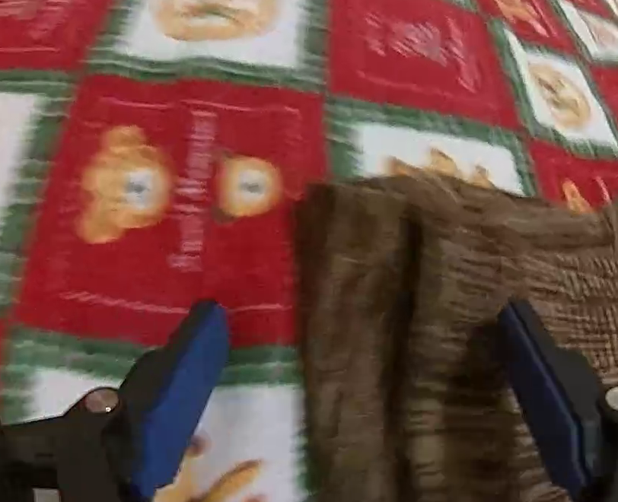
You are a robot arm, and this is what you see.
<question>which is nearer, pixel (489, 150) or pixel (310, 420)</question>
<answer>It's pixel (310, 420).</answer>
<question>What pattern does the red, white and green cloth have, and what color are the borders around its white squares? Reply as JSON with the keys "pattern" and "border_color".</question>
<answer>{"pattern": "checkered patchwork", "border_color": "green"}</answer>
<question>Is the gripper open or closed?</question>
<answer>The gripper is open, with its two fingers spread apart.</answer>
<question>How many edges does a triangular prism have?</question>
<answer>Nine edges</answer>
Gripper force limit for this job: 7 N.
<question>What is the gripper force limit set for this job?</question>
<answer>7 N</answer>
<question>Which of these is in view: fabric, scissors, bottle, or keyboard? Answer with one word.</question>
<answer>Fabric</answer>
